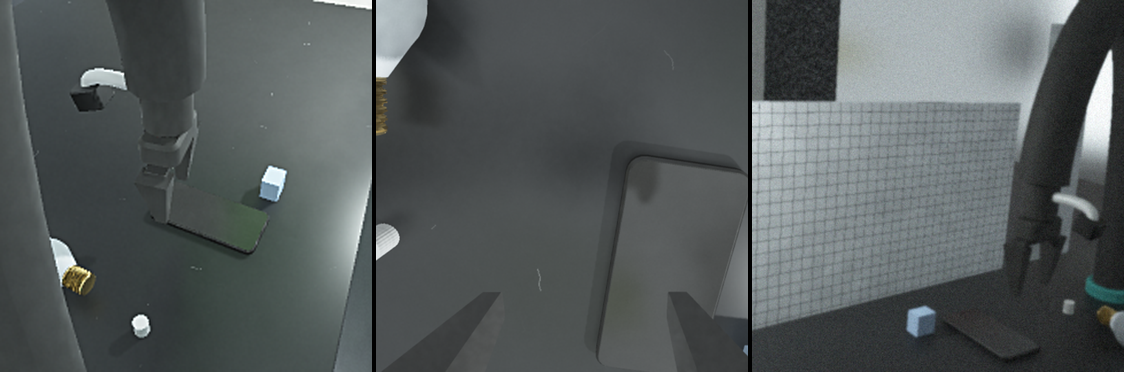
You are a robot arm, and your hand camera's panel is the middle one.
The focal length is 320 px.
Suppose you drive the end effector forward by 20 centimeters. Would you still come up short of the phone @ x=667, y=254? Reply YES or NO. NO
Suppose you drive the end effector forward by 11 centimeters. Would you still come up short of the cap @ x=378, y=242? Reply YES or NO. NO
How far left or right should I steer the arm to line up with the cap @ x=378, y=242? Left 120 millimeters
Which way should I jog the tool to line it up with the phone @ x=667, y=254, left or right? Right
